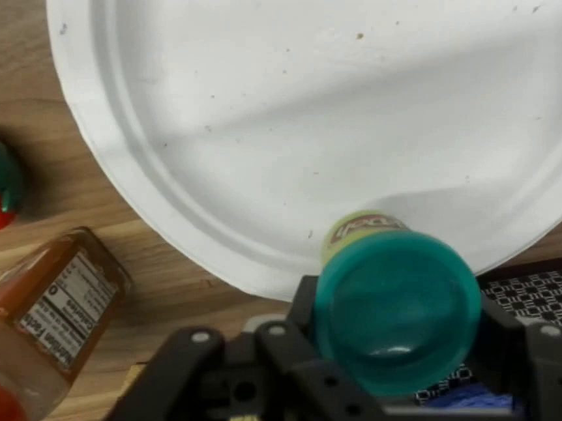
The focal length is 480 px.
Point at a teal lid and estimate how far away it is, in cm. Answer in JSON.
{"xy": [398, 294], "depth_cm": 14.9}
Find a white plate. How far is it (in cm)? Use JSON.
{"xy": [276, 115], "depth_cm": 20.1}
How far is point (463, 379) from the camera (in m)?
0.185
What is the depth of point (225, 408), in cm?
11.5
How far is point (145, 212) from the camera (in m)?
0.207
